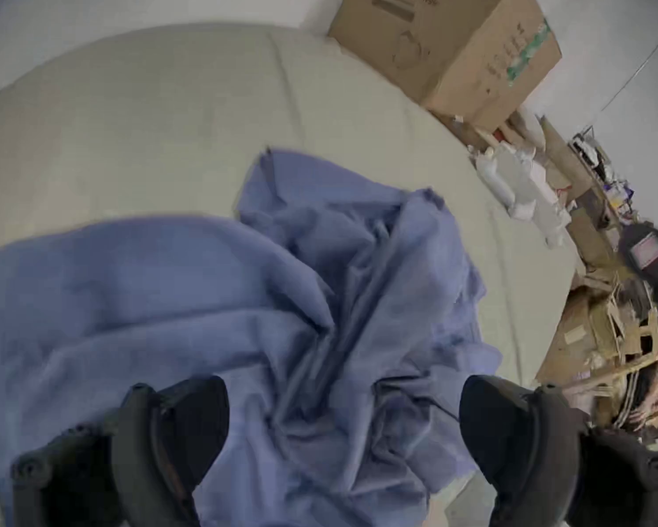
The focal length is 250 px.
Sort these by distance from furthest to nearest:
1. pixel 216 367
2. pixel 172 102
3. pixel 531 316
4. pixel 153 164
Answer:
1. pixel 531 316
2. pixel 172 102
3. pixel 153 164
4. pixel 216 367

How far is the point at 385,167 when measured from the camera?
327mm

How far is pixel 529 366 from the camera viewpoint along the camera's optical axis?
250mm

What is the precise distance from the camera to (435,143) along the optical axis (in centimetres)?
45.2

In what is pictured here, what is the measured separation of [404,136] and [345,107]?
11.6 cm

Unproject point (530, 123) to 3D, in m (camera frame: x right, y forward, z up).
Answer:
(0.914, 0.785, 0.657)

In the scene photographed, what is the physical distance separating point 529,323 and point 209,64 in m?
0.70

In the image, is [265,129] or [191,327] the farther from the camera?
[265,129]

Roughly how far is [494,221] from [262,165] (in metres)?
0.40

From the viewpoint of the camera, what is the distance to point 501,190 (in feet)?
1.47

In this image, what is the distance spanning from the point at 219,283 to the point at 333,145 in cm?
23.6

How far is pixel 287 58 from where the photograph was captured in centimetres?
43.8

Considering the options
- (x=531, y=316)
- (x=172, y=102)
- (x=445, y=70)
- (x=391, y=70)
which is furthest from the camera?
(x=391, y=70)

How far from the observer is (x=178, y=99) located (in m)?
0.26

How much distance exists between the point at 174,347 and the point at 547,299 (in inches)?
21.96

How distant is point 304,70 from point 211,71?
0.20 m

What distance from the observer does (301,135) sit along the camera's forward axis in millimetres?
298

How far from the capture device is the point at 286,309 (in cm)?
17.7

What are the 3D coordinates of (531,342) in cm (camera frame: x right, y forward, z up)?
(29.4, 27.4, -11.6)

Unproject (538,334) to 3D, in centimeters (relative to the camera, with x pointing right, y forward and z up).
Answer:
(32.7, 29.1, -11.0)

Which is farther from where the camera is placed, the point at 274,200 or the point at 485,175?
the point at 485,175

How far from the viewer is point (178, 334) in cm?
14.1

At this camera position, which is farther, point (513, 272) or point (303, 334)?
point (513, 272)
